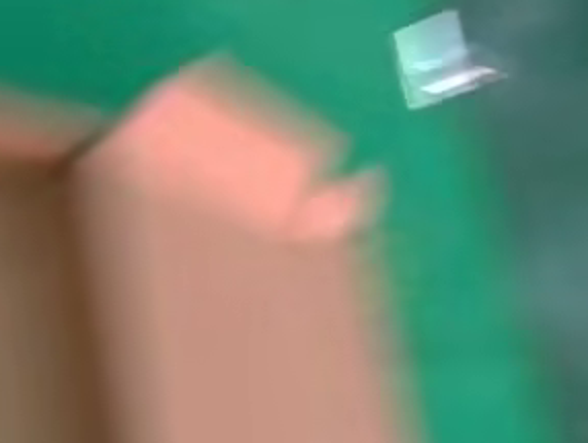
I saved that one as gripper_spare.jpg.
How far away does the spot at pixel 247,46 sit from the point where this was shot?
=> Around 505 millimetres.
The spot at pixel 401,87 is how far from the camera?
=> 625 millimetres, roughly.
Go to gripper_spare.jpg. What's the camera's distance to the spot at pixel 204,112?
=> Maybe 370 millimetres.
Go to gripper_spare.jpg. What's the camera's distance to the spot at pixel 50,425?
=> Looks like 309 millimetres.
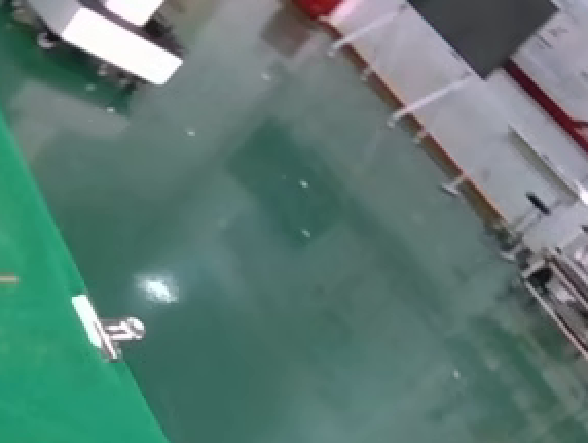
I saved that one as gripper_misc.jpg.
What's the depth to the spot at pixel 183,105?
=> Estimated at 3933 millimetres.
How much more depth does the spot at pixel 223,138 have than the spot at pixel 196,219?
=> About 951 millimetres further away.
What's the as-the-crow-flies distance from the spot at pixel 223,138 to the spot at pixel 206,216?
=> It comes to 948 millimetres.
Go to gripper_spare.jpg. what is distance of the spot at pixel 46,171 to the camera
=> Looks like 326 millimetres.
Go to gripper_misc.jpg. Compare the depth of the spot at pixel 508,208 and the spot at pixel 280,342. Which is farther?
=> It's the spot at pixel 508,208.
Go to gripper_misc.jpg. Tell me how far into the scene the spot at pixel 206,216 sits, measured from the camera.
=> The camera is 3115 millimetres from the spot at pixel 206,216.
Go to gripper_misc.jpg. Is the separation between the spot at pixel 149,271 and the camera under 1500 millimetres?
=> Nope
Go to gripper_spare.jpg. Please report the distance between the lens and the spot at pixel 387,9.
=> The depth is 656 millimetres.
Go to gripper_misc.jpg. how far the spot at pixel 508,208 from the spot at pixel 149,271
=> The distance is about 4652 millimetres.
